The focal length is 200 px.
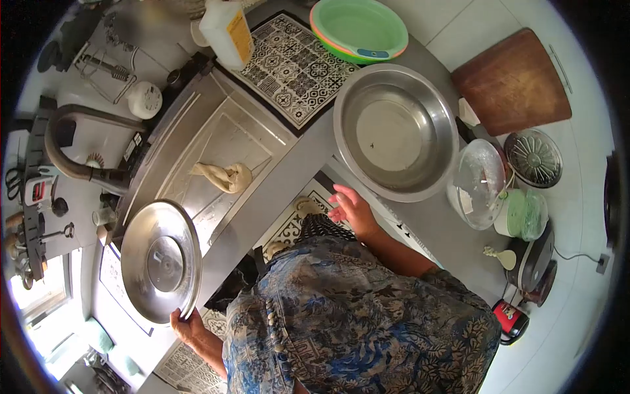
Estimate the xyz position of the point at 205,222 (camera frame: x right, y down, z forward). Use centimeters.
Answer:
(-41.3, 8.2, 71.5)

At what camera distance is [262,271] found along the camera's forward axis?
1.460ft

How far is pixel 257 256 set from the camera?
46.8 centimetres

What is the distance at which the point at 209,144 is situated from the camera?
2.237 ft

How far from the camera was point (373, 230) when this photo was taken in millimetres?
403

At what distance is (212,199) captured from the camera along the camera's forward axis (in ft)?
2.382

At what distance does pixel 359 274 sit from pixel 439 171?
0.382 meters

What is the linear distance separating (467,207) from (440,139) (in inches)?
9.96

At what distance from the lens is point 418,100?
1.578 ft

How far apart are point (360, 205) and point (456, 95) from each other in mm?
564

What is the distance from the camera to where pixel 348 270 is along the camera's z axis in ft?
0.884

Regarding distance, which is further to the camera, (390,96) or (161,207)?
(390,96)

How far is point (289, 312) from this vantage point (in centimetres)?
22.3

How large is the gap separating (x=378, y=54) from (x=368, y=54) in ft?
0.091

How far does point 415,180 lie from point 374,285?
1.203 feet

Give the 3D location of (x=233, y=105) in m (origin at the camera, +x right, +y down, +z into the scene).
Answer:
(-0.292, -0.365, 0.666)

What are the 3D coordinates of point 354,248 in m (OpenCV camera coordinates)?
(0.089, 0.097, 0.403)

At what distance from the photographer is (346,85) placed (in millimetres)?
403

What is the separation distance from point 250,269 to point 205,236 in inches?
10.54
